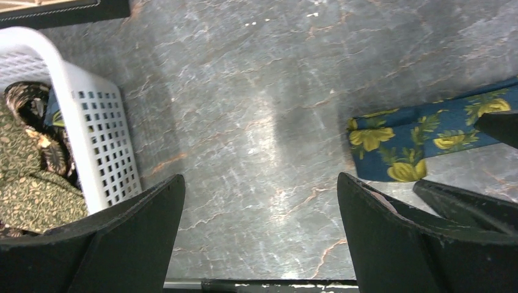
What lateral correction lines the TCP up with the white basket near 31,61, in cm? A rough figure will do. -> 21 centimeters to the left
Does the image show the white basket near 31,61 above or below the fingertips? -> above
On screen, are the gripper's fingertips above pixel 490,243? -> yes
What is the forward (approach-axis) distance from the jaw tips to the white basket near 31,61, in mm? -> ~132 millimeters
